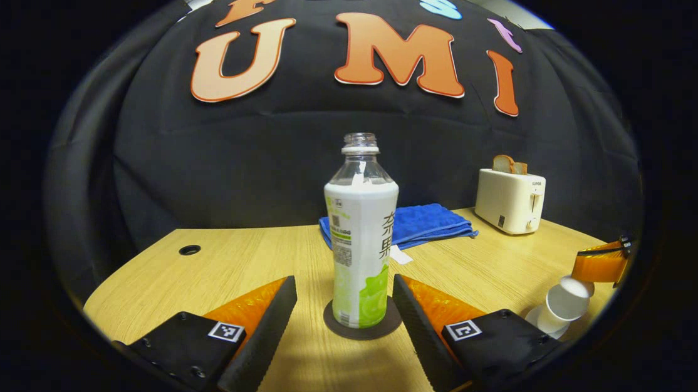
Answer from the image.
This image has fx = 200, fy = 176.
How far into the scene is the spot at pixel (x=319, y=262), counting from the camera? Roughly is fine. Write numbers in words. Three hundred forty-one millimetres.
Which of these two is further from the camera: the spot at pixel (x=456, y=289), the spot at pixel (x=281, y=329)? The spot at pixel (x=456, y=289).
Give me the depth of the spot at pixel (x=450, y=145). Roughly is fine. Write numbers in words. Five hundred forty-nine millimetres.
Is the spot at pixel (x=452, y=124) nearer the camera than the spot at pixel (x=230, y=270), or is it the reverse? The spot at pixel (x=230, y=270).
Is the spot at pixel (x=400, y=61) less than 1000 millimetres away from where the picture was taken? Yes.
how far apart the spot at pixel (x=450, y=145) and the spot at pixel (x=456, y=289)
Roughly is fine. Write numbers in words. Four hundred eighty-two millimetres.
